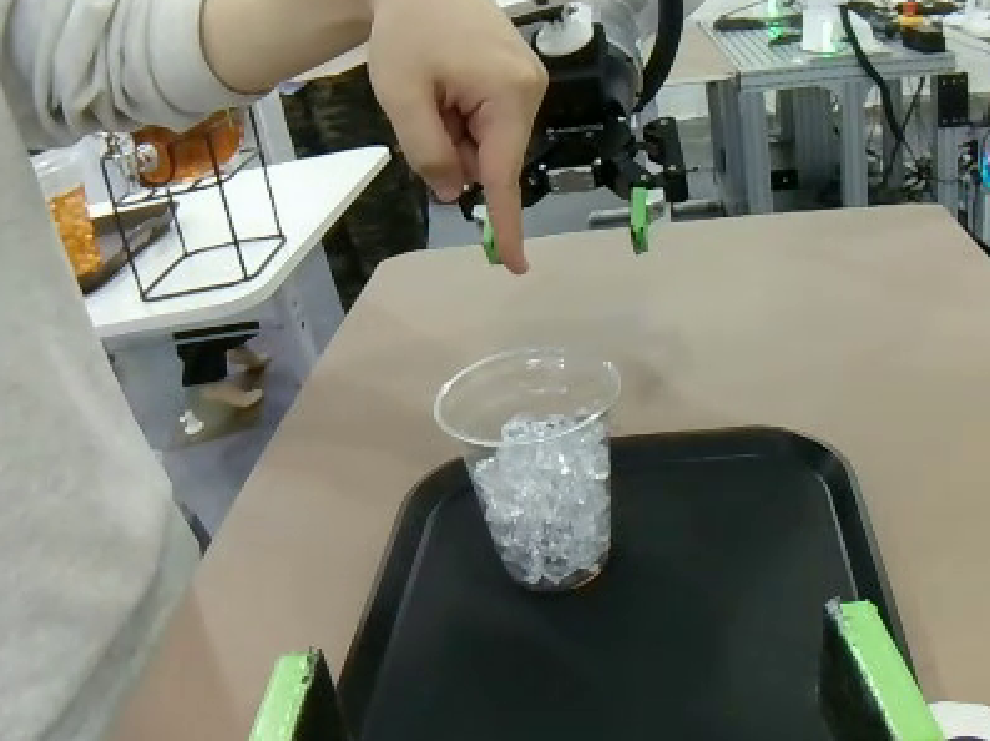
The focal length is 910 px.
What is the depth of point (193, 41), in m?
0.456
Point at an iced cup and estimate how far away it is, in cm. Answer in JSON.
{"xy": [539, 442], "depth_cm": 41.7}
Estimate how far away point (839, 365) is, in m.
0.624
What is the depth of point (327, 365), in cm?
74.8
